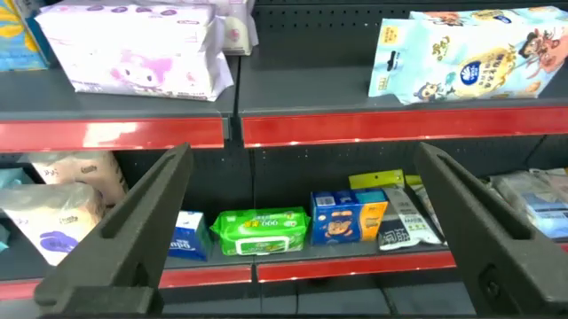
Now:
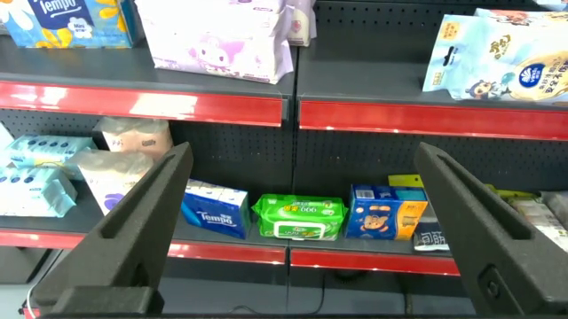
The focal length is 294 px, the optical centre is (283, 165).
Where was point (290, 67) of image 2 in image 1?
[230, 81]
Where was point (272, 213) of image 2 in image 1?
[232, 231]
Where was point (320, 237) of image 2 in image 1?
[286, 249]
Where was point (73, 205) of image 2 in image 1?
[4, 247]
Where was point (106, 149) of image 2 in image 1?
[40, 180]
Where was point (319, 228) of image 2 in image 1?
[283, 240]
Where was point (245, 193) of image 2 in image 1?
[200, 214]
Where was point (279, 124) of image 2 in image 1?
[222, 145]
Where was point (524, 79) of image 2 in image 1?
[465, 77]
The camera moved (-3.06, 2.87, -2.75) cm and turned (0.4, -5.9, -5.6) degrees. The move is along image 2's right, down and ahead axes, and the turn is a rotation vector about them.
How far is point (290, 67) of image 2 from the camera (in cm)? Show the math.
In image 1: (230, 81)
Lens distortion: small
With the camera's turn undone = (230, 81) rotated by (-0.4, 5.9, 5.6) degrees = (269, 81)
Parallax in x = 269 - 290 = -21 px
Pixels from centre = 269 - 283 = -14 px
Depth = (focal length × move right - pixels from centre × move ahead) / parallax = (294 × (-3.06) - (-14) × (-2.75)) / (-21) = (-899.64 - 38.5) / (-21) = -938.14 / (-21) = 44.7 cm
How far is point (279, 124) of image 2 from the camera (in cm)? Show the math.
In image 1: (222, 145)
Lens distortion: small
With the camera's turn undone = (222, 145) rotated by (-0.4, 5.9, 5.6) degrees = (255, 143)
Parallax in x = 255 - 279 = -24 px
Pixels from centre = 255 - 283 = -28 px
Depth = (focal length × move right - pixels from centre × move ahead) / parallax = (294 × (-3.06) - (-28) × (-2.75)) / (-24) = (-899.64 - 77) / (-24) = -976.64 / (-24) = 40.7 cm
